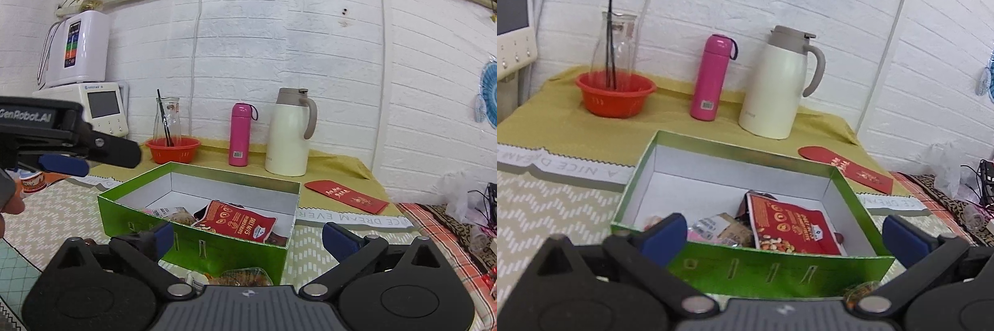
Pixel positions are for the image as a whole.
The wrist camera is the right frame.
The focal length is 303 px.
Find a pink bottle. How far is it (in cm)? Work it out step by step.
Pixel: (712, 77)
Edge pixels: (698, 119), (726, 36)
Size in the image = sqrt((726 - 698)**2 + (119 - 36)**2) = 88 px
Physical size ~ 20.1 cm
Depth = focal length * physical size / size in the image = 303 * 20.1 / 88 = 69.2 cm
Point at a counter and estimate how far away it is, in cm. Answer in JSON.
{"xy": [556, 125], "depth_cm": 42.5}
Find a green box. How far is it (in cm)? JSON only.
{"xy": [779, 273], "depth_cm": 26.0}
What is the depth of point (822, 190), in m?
0.480
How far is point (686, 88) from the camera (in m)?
0.706
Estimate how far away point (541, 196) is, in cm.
27.2
